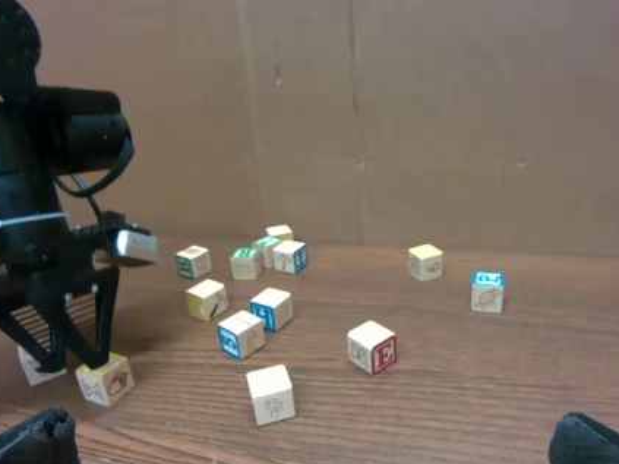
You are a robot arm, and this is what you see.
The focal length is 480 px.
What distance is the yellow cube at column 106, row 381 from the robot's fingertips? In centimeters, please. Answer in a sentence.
The straight-line distance between the gripper tips and the yellow cube at column 106, row 381 is 34.6cm.
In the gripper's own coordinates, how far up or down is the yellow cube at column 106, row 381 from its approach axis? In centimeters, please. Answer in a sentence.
The up/down offset of the yellow cube at column 106, row 381 from the tool axis, in the tool frame, is 17.7cm down.
